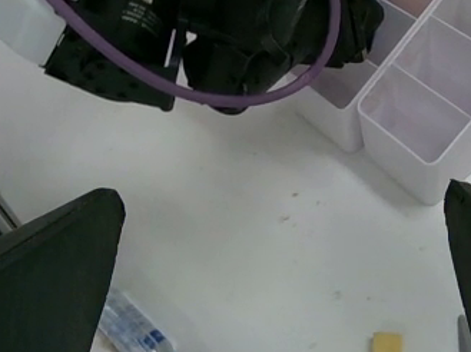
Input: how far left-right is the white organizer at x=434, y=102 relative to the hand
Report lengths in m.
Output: Right 0.119 m
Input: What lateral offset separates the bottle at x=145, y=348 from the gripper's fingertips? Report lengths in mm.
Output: Left 124 mm
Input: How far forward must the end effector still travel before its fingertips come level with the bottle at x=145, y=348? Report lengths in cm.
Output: ~7.6 cm
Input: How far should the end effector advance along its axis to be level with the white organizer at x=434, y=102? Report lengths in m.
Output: ~0.241 m
